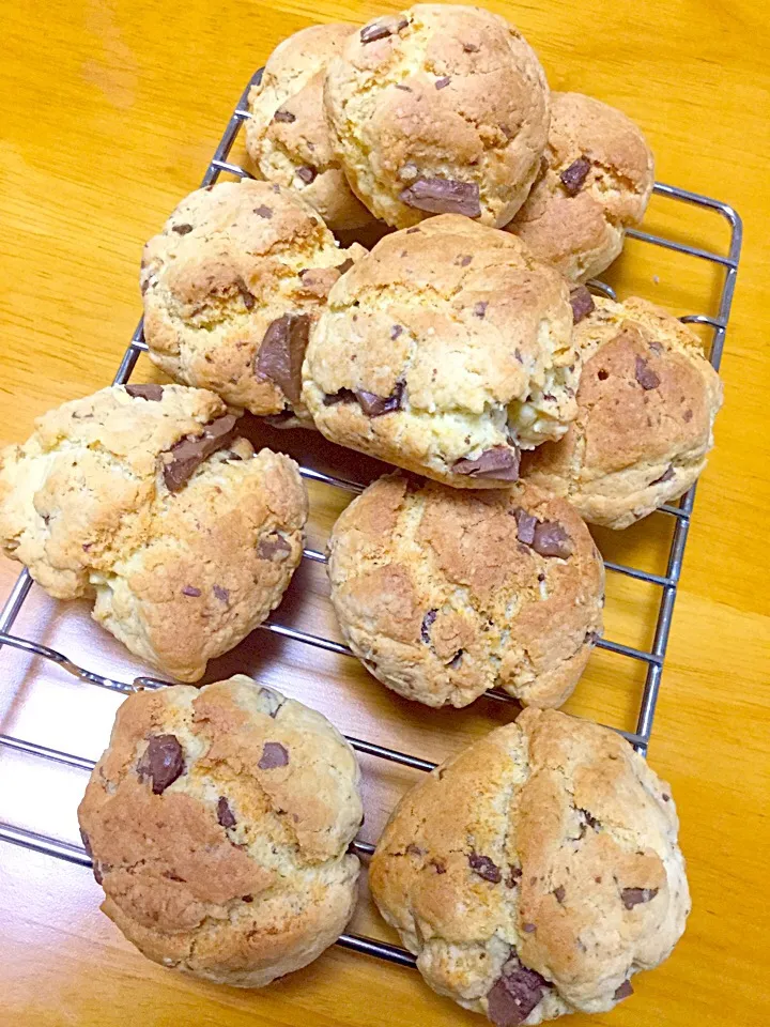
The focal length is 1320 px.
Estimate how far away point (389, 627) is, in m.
0.316
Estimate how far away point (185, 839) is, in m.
0.299
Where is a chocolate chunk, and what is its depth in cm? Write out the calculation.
Location: (285, 353)
Edge pixels: (289, 401), (290, 313)
Size in pixels = sqrt((290 - 289)**2 + (401 - 313)**2) = 88 px
Real size ~ 2.2 cm
Depth = focal length * real size / size in pixels = 1320 * 2.2 / 88 = 33.0 cm
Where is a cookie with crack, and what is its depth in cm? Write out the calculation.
Location: (224, 829)
Edge pixels: (185, 686), (266, 983)
Size in pixels = sqrt((266 - 185)**2 + (983 - 686)**2) = 308 px
Real size ~ 7.1 cm
Depth = focal length * real size / size in pixels = 1320 * 7.1 / 308 = 30.4 cm
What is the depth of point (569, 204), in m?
0.350
